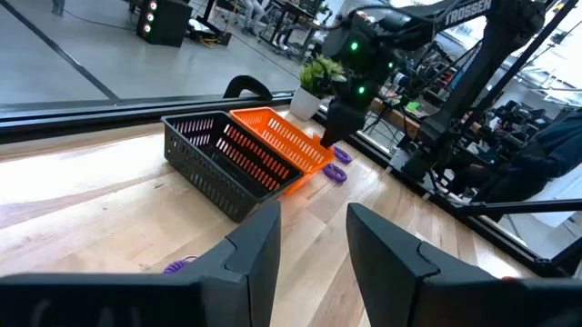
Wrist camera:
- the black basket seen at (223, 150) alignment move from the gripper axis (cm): left: 11.4, down: 6.9
